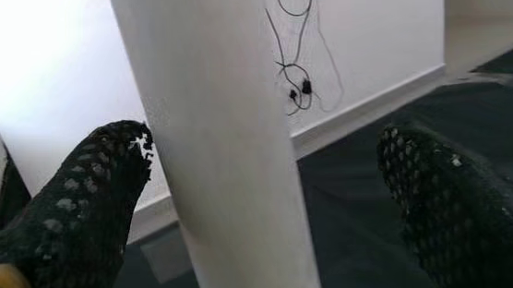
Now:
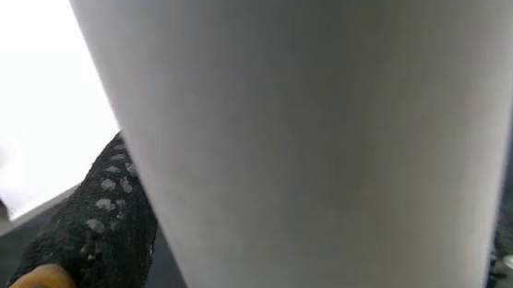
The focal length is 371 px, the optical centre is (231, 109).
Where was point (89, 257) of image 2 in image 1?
on the gripper
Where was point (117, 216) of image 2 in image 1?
on the gripper
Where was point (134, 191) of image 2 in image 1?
on the gripper
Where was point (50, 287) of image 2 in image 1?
on the gripper
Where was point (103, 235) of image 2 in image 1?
on the gripper
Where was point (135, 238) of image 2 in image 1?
on the gripper
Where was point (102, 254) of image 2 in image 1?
on the gripper
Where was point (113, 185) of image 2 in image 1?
on the gripper
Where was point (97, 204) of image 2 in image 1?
on the gripper
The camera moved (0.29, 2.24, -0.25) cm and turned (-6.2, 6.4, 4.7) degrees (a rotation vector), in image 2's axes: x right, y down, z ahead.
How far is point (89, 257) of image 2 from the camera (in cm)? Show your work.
Same point in image 1: it moves with the camera, so can't triangulate
Estimated depth: about 5.7 cm
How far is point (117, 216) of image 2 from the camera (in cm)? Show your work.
Same point in image 1: it moves with the camera, so can't triangulate
Estimated depth: about 6.2 cm
